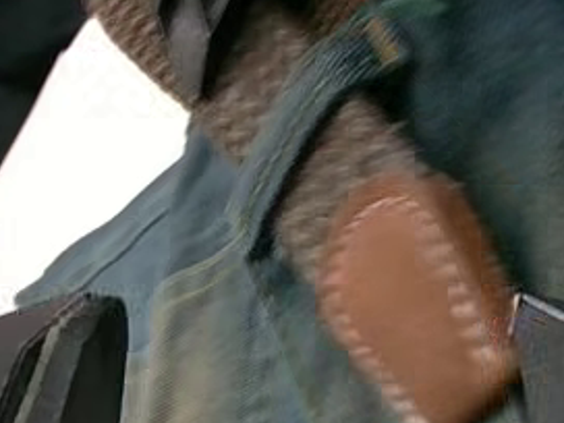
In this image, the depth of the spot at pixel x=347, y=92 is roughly 0.145 m.
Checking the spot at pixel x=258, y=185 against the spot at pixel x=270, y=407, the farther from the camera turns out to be the spot at pixel x=270, y=407.
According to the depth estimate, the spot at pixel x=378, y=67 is 0.146 m from the camera.
